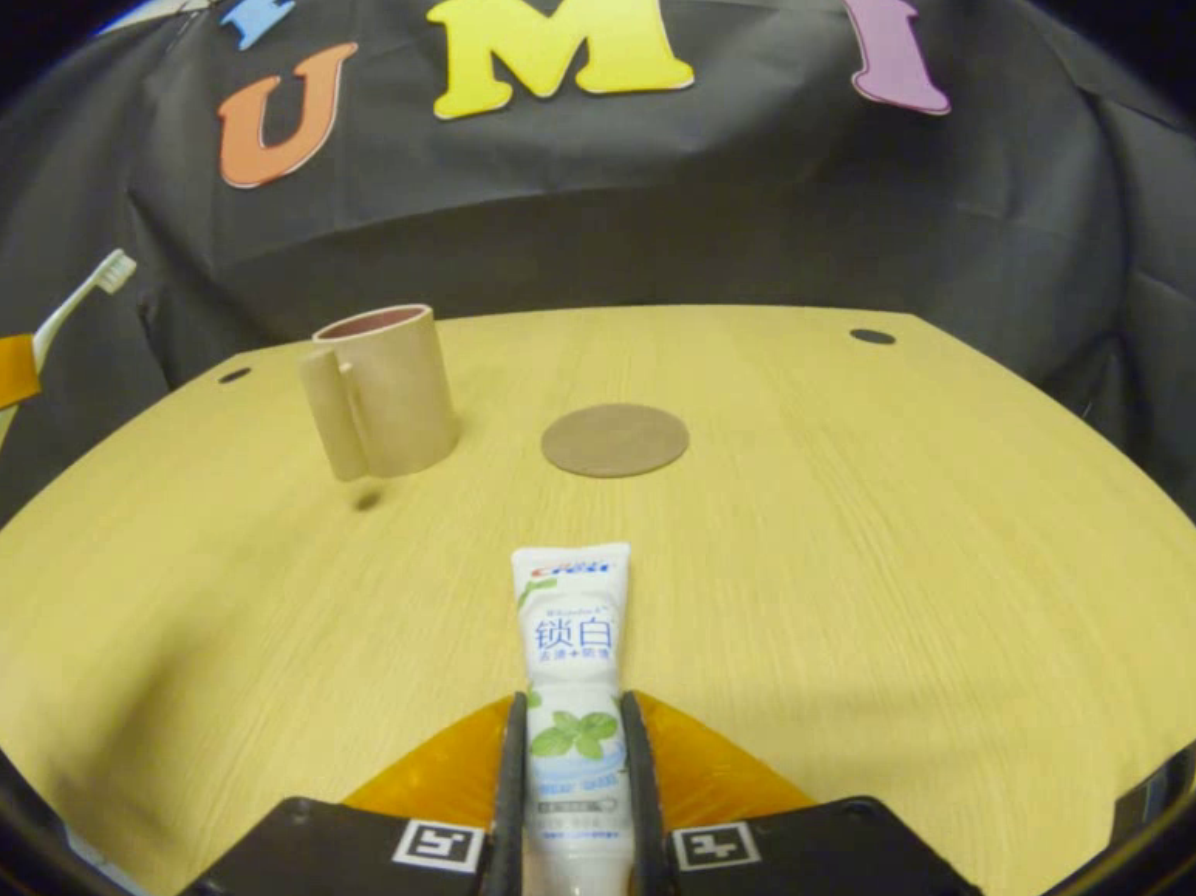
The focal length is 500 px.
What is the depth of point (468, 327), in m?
0.612
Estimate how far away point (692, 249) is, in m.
0.569
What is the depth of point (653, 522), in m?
0.241
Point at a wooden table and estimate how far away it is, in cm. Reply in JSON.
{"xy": [907, 560], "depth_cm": 19.5}
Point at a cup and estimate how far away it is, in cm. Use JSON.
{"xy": [381, 390], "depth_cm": 26.8}
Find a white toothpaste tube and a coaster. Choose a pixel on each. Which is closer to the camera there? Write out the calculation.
White toothpaste tube: at (570, 638), depth ≈ 14.7 cm
Coaster: at (615, 440), depth ≈ 31.4 cm
Comparison: 14.7 < 31.4
Closer to the camera: white toothpaste tube
